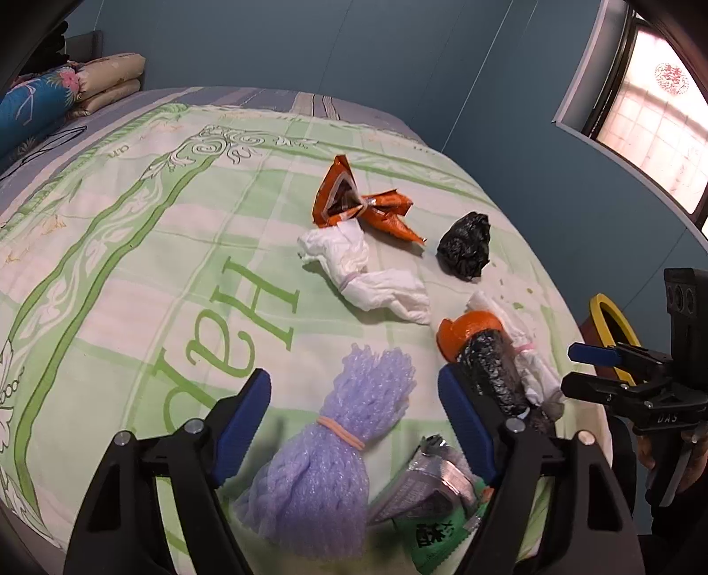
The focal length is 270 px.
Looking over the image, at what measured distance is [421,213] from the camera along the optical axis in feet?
1.257

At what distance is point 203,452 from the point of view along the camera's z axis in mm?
63

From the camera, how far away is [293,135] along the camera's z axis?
47.7cm

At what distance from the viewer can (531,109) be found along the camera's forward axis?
77.0 centimetres

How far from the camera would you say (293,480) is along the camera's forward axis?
9.5 cm

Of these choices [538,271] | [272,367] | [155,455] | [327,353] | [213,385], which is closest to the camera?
[155,455]

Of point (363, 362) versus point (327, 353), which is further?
point (327, 353)

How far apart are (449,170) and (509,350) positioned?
0.500 metres

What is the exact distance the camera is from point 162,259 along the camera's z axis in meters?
0.198

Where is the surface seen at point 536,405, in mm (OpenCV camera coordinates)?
(132, 75, 153)

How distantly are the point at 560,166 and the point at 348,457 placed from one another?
1.095 m

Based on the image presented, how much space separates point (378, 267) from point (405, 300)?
71mm

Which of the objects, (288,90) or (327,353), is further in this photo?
(288,90)

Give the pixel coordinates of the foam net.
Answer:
[327, 451]

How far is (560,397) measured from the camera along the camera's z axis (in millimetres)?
149

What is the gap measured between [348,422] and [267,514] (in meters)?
0.060

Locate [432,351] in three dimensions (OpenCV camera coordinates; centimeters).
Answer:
(6.5, 4.1, 21.4)

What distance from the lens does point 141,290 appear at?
16.7cm
